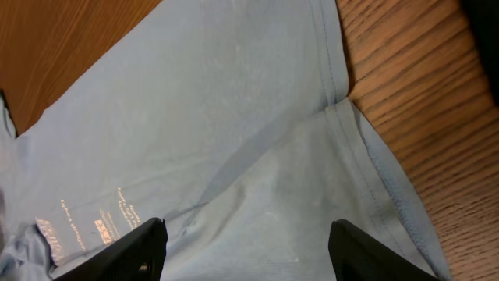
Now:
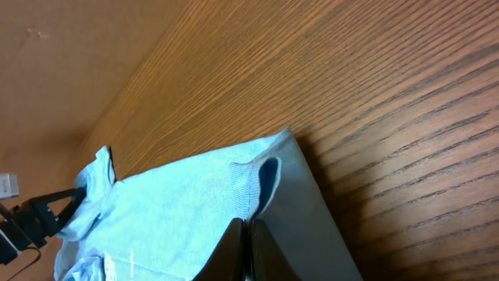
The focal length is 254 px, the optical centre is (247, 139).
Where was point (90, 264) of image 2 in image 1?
[22, 235]
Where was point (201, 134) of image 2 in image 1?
[82, 49]
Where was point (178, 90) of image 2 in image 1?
[41, 12]
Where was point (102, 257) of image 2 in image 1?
[34, 224]
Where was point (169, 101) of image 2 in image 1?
[36, 29]
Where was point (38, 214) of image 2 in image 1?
out of view
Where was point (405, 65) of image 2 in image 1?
out of view
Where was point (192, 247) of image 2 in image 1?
[113, 157]
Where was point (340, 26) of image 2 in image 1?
out of view
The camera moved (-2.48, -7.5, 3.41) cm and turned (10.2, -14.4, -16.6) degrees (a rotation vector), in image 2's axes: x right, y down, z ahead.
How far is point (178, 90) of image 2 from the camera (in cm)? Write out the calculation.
Match in image 1: (41, 12)
Lens distortion: small
Without the rotation = (41, 12) rotated by (-10.2, 14.4, 16.6) degrees = (169, 42)
Disparity in y = 42 - 90 = -48 px
Pixels from centre = 42 - 139 = -97 px
Depth = (focal length * move down - pixels from centre * move ahead) / disparity = (254 * (-7.5) - (-97) * 3.41) / (-48) = (-1905 - (-330.77)) / (-48) = -1574.23 / (-48) = 32.8 cm
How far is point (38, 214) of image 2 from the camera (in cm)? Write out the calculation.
Match in image 1: out of view, so can't triangulate
Estimated depth ~ 41.1 cm
